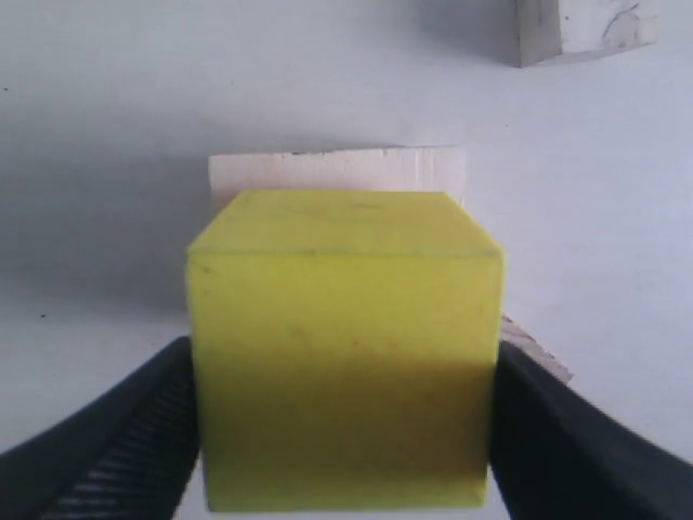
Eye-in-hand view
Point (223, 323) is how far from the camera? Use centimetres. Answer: approx. 9.5 centimetres
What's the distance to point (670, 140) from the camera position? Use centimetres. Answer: approx. 25.8 centimetres
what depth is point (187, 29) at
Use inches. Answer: approx. 9.0 inches
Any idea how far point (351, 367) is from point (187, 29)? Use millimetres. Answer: approx. 185 millimetres
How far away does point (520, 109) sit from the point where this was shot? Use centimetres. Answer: approx. 24.9 centimetres
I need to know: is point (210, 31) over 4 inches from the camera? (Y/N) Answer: Y
